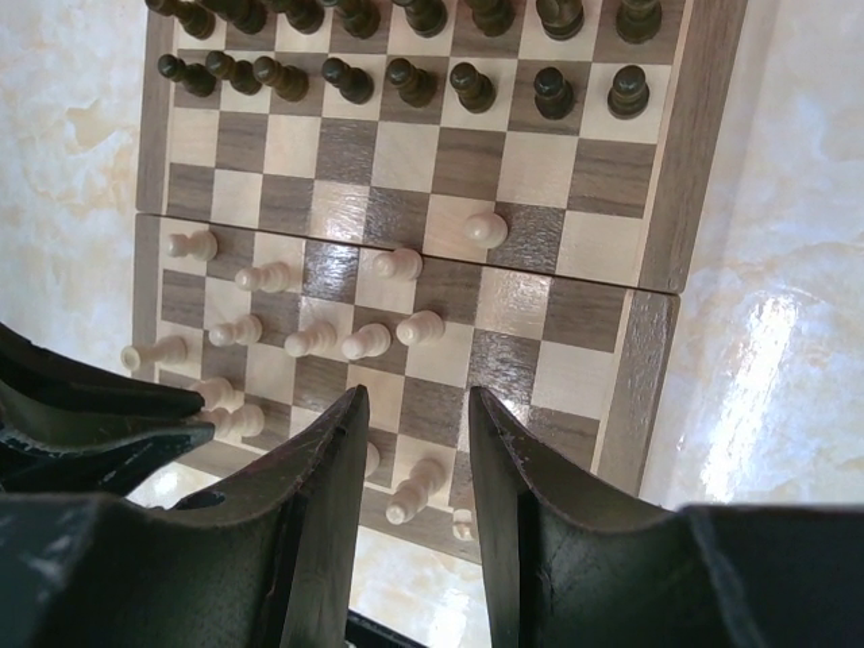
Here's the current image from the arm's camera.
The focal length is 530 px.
Q1. After rotating the picture a whole turn, is the dark pawn at pixel [355, 84] on the left or right of the pale pawn at pixel [169, 351]?
A1. right

Q2. In OpenGL-style texture coordinates with v = 0 at the bottom of the image, which has the smaller v, the pale pawn at pixel [169, 351] or the dark pawn at pixel [355, 84]?
A2. the pale pawn

Q3. If the image were displayed upside down on a monitor, which of the dark pawn at pixel [355, 84] or the pale pawn at pixel [169, 351] would a viewer see further down the screen?
A3. the dark pawn

Q4. Would an arrow drawn from the gripper pointing toward the pale pawn at pixel [169, 351] aim to the right or left?
A4. left

